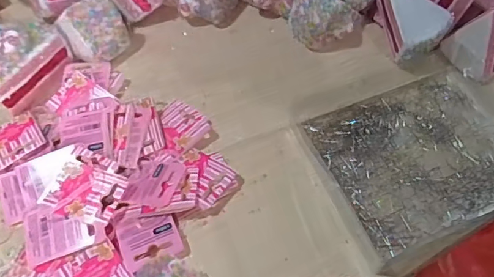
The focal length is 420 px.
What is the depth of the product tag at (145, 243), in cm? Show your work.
Opposite edges: (118, 249), (177, 226)
True span: about 5.3 cm
Apparent span = sqrt((177 - 118)^2 + (249 - 226)^2) = 63 px
Depth = focal length * true span / apparent span = 420 * 5.3 / 63 = 35.3 cm
